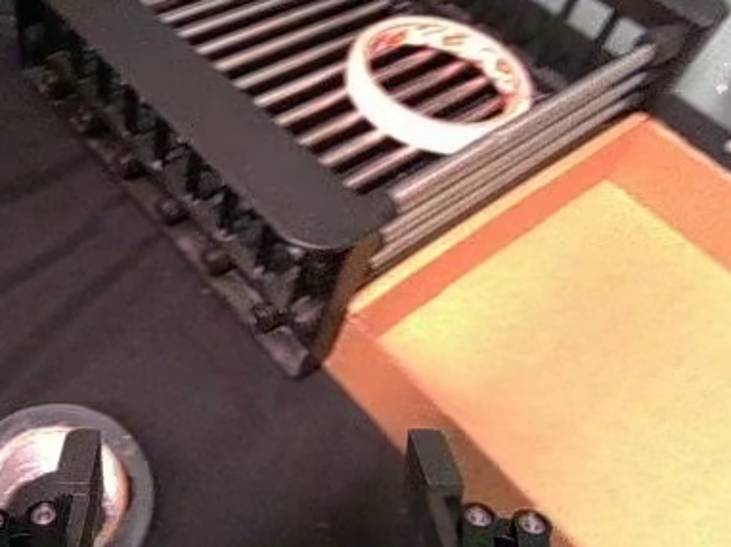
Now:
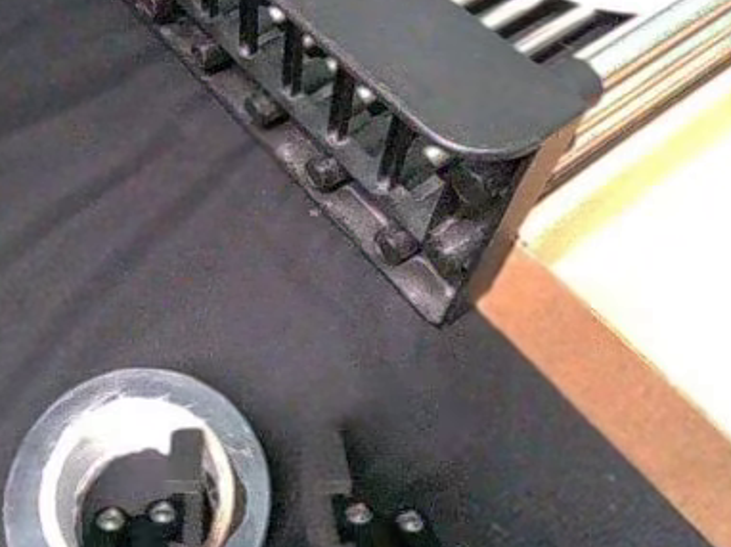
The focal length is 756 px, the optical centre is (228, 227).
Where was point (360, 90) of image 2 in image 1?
[241, 200]
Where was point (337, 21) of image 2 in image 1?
[225, 157]
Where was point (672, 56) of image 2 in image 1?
[451, 191]
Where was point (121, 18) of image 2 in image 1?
[57, 130]
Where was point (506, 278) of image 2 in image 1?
[342, 342]
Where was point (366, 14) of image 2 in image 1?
[244, 153]
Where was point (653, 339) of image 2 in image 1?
[447, 391]
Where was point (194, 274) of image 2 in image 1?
[110, 335]
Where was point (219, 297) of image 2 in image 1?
[129, 353]
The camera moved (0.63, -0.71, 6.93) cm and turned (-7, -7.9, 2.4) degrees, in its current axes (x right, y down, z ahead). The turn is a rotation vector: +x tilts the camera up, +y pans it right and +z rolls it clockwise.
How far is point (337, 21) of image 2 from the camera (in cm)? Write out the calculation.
Same point in image 1: (225, 157)
Lens distortion: small
With the camera's turn undone = (225, 157) rotated by (7, 7.9, -2.4) degrees = (326, 59)
Disparity in y = 59 - 21 = 38 px
Pixels from centre = 59 - 227 = -168 px
Depth = (focal length * move down - pixels from centre * move ahead) / disparity = (756 * (-0.71) - (-168) * 6.93) / 38 = (-536.76 - (-1164.24)) / 38 = 627.48 / 38 = 16.5 cm
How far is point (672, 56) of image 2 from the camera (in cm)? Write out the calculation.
Same point in image 1: (451, 191)
Lens distortion: small
With the camera's turn undone = (451, 191) rotated by (7, 7.9, -2.4) degrees = (570, 81)
Disparity in x = 570 - 672 = -102 px
Pixels from centre = 570 - 228 = 342 px
Depth = (focal length * move right - pixels from centre * move ahead) / disparity = (756 * 0.63 - 342 * 6.93) / (-102) = (476.28 - 2370.06) / (-102) = -1893.78 / (-102) = 18.6 cm
